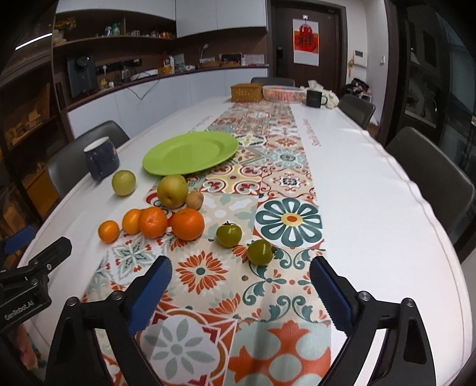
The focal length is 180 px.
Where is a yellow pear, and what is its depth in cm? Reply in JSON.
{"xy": [172, 191], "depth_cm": 24.2}
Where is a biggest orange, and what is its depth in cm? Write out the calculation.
Location: (187, 223)
Edges: (172, 232), (203, 216)
Size in pixels = √((203 - 172)² + (232 - 216)²) = 35 px
Actual size ≈ 4.1 cm
Depth = focal length · actual size / size in pixels = 180 · 4.1 / 35 = 21.1 cm
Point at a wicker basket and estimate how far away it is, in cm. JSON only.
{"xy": [247, 93], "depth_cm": 85.7}
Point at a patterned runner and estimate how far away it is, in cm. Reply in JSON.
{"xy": [286, 166], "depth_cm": 34.7}
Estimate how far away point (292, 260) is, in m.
0.194
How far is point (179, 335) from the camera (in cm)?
13.3
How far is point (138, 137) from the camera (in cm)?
57.5
